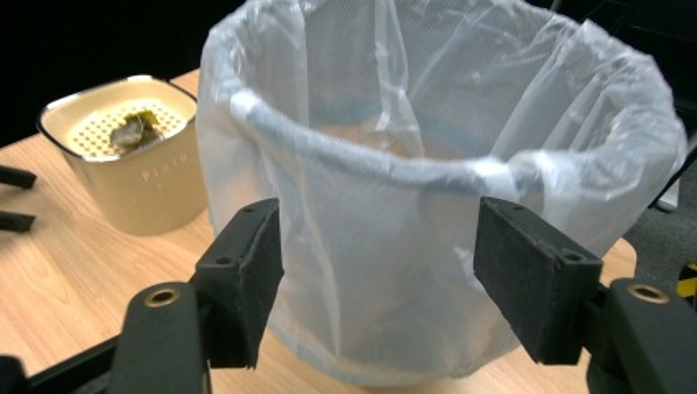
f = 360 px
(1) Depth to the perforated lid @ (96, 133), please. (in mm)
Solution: 397 mm.
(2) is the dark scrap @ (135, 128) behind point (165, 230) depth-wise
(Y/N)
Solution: N.
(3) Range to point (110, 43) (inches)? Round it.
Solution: 52 in.
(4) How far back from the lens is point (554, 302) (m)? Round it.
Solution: 0.07 m.
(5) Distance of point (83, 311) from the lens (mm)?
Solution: 359 mm.
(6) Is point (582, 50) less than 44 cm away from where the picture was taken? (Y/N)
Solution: Y.
